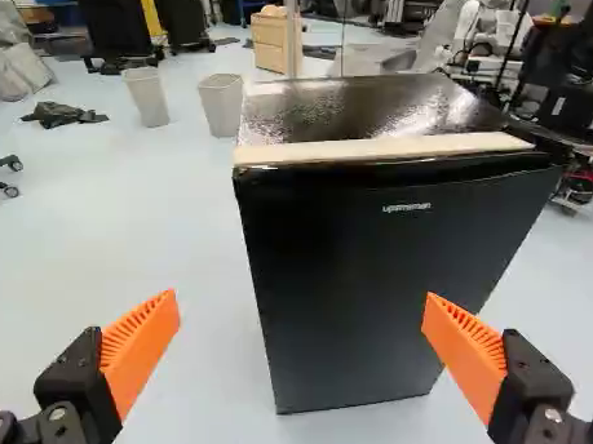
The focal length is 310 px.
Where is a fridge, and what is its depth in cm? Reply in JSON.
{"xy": [383, 278], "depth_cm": 55.2}
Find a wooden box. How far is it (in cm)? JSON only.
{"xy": [268, 41], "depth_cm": 353.3}
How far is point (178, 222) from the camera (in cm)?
163.1
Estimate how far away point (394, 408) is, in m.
0.945
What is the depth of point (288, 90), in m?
0.658
